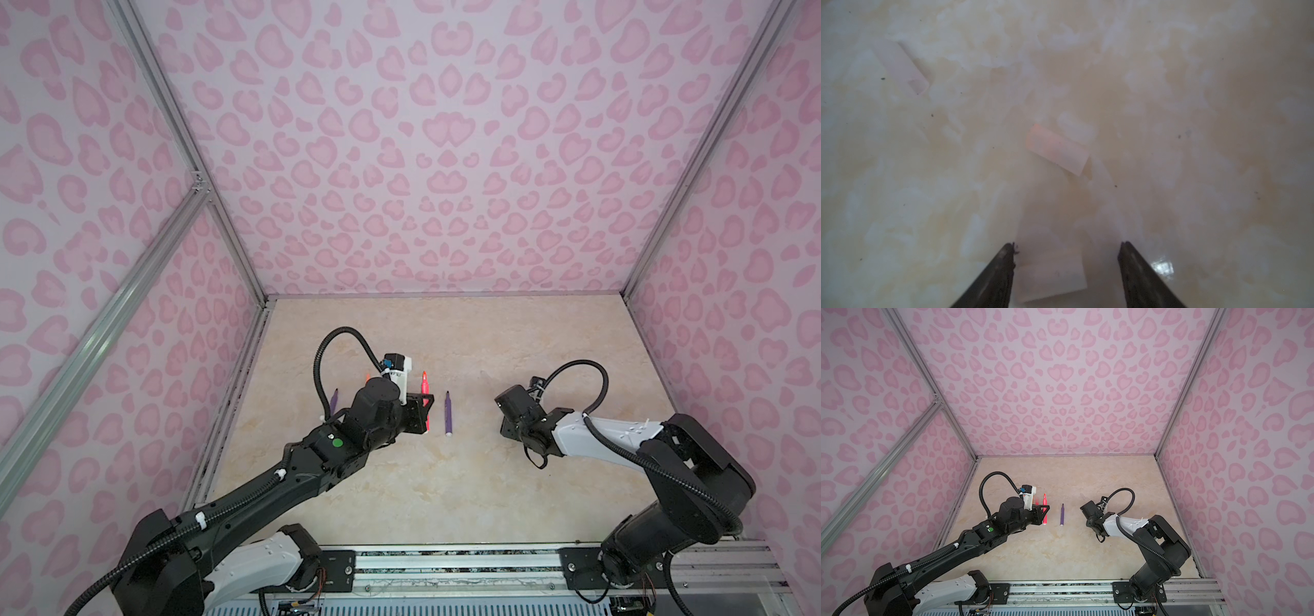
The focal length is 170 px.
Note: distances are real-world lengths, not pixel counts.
- pixel column 1238, row 48 to pixel column 1073, row 236 dist: 5.9 inches
- estimated 3D distance, pixel column 967, row 196 to pixel column 1214, row 155: 6.0 inches
- pixel column 1011, row 98 camera distance: 4.5 inches
